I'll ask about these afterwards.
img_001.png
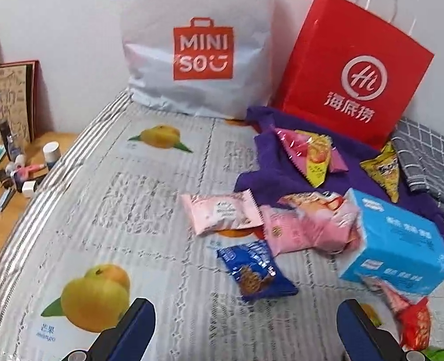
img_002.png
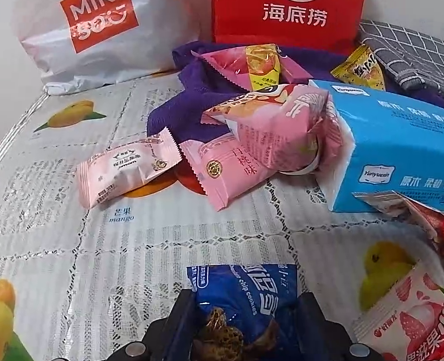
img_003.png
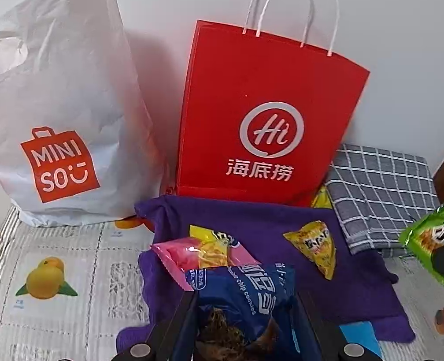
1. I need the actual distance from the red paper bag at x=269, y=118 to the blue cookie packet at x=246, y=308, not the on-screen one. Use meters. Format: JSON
{"answer_m": 0.27}
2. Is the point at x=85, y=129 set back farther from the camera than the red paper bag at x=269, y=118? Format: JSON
{"answer": false}
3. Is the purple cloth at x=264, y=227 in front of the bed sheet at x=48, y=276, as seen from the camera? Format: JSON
{"answer": false}
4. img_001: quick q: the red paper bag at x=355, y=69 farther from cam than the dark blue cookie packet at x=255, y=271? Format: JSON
{"answer": true}
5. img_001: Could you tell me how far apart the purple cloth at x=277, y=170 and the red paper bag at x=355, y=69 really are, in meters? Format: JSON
{"answer_m": 0.26}
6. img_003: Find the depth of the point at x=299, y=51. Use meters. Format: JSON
{"answer_m": 0.28}
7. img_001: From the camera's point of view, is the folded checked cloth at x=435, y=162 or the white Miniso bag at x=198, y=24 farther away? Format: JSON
{"answer": "folded checked cloth"}
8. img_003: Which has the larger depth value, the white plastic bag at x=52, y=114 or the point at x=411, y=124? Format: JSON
{"answer": "point at x=411, y=124"}
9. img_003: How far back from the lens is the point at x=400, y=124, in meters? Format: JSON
{"answer_m": 0.48}
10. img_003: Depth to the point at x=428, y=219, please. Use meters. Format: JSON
{"answer_m": 0.14}
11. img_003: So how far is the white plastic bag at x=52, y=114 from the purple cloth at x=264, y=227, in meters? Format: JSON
{"answer_m": 0.32}
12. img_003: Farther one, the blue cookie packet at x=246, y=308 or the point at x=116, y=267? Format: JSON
{"answer": "point at x=116, y=267"}
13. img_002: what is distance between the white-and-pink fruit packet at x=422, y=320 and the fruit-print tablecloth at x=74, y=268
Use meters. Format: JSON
{"answer_m": 0.18}
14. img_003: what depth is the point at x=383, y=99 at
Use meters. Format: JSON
{"answer_m": 0.45}
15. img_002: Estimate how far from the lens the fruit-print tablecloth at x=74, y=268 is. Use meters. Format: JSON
{"answer_m": 0.13}
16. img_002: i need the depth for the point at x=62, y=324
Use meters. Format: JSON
{"answer_m": 0.10}
